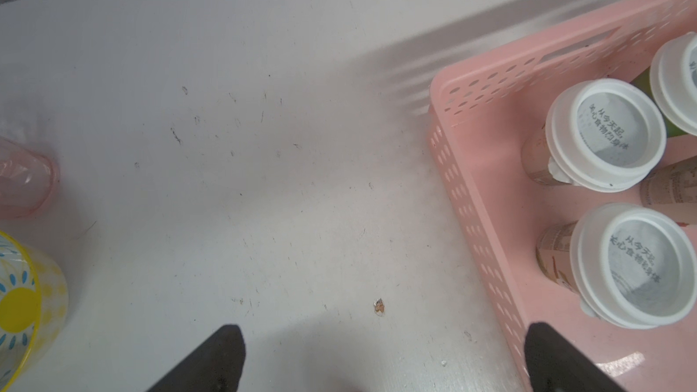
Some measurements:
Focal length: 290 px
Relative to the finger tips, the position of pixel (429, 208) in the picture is higher.
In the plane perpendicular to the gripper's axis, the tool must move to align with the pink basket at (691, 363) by 10 inches right and 6 inches down.
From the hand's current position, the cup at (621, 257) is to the right.
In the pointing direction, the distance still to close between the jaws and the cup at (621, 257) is 3 inches.
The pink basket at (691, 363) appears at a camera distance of 9 inches.
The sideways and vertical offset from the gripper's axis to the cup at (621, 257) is 6 inches right and 2 inches down.
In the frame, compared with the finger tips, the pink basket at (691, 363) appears lower.
